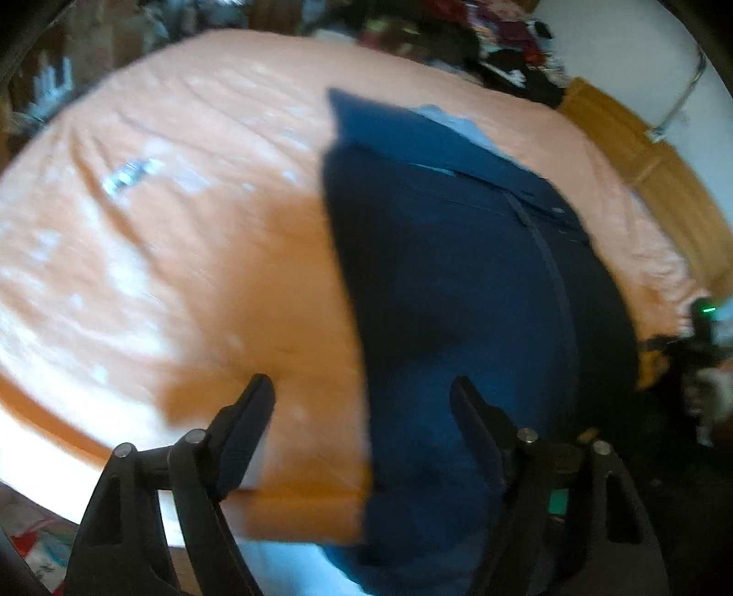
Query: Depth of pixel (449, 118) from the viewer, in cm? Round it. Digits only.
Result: 51
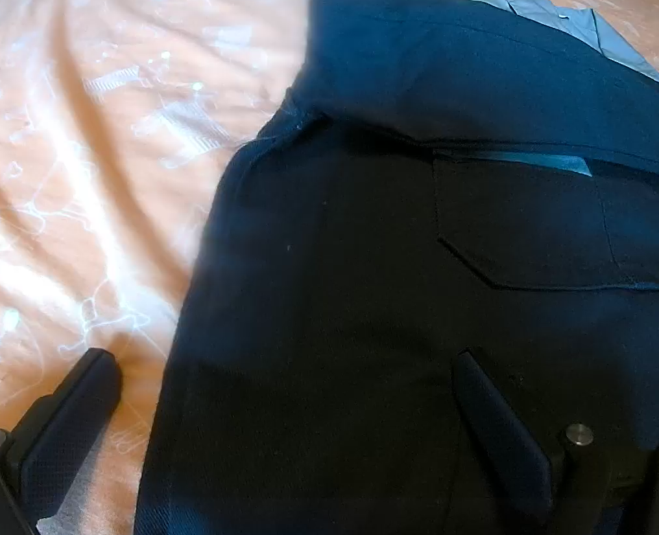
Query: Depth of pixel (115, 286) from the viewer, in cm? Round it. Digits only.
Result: 13
